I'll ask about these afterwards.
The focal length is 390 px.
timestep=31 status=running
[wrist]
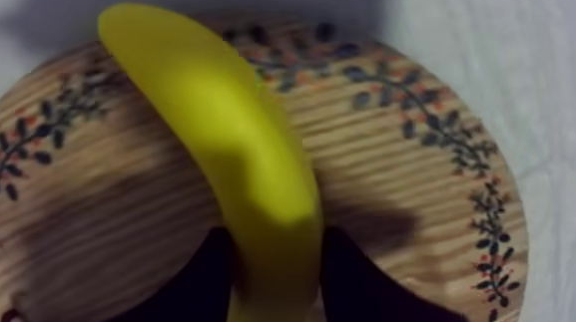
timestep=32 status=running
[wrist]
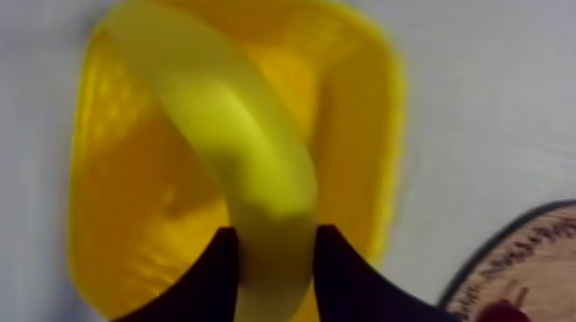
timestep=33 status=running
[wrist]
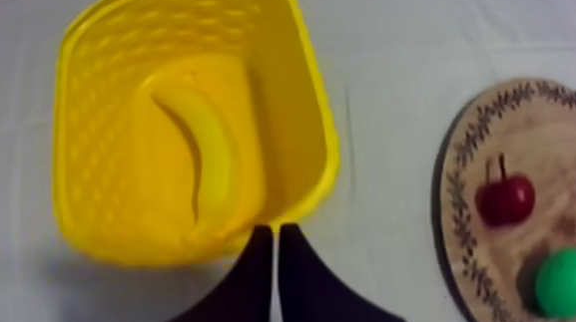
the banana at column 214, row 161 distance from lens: 0.345 meters.
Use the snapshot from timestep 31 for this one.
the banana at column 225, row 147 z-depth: 0.109 meters.
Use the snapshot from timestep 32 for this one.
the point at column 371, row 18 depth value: 0.327 meters.
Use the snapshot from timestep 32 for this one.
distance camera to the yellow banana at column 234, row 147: 0.111 meters.
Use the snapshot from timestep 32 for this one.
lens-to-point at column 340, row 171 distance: 0.283 meters.
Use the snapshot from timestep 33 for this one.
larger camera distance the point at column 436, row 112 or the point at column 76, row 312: The point at column 436, row 112.
